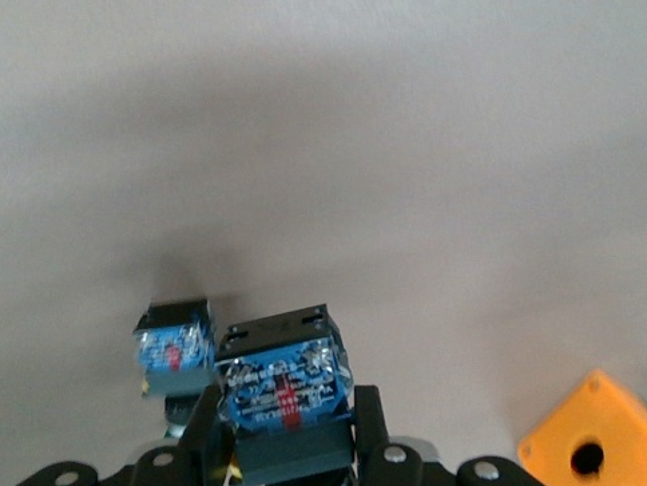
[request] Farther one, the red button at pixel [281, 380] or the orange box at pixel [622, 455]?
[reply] The orange box is further.
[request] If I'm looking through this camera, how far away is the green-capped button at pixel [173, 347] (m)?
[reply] Close to 0.26 metres.
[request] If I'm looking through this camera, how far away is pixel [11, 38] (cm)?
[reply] Its depth is about 23 centimetres.
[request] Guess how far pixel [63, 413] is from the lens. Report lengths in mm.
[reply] Approximately 304 millimetres.
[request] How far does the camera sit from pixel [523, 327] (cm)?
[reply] Somewhere near 29 centimetres.
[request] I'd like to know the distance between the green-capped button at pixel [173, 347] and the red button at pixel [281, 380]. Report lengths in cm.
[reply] Just about 13 centimetres.
